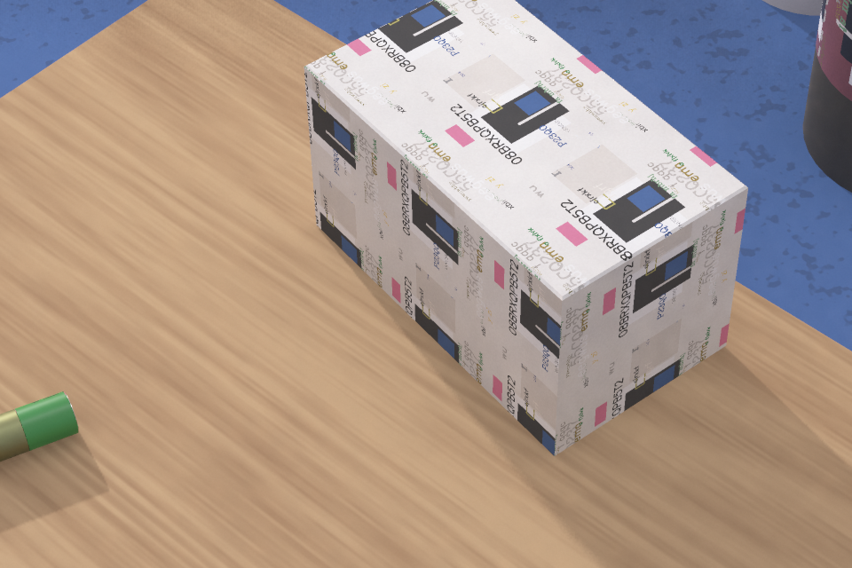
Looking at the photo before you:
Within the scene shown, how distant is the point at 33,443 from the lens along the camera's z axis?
2.179ft

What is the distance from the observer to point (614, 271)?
0.620 m

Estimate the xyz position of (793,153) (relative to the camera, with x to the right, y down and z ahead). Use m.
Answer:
(0.133, -0.047, 0.758)

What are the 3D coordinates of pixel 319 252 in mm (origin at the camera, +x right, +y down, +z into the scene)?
(-37, -11, 728)

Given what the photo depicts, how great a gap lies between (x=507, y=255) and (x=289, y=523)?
11.0 centimetres

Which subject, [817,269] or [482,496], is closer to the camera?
[482,496]

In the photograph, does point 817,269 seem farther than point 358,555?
Yes

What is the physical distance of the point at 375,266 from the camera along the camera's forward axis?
0.711m

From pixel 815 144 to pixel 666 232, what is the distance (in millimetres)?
145

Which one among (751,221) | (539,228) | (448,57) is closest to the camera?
(539,228)

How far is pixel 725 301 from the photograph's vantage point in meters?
0.676

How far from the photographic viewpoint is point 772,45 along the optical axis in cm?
79.8

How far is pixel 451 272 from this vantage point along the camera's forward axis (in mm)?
664

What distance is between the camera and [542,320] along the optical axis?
627mm

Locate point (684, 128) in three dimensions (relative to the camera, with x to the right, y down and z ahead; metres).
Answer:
(0.095, -0.057, 0.768)

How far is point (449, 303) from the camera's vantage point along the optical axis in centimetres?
67.6

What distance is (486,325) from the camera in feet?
2.168

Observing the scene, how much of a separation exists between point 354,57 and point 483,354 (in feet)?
0.347

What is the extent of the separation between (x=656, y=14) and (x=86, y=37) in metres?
0.221

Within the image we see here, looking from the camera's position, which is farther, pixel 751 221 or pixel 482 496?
pixel 751 221

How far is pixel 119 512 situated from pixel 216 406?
5.0 centimetres

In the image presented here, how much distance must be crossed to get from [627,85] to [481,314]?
16.0cm

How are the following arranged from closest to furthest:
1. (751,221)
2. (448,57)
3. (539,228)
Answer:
1. (539,228)
2. (448,57)
3. (751,221)
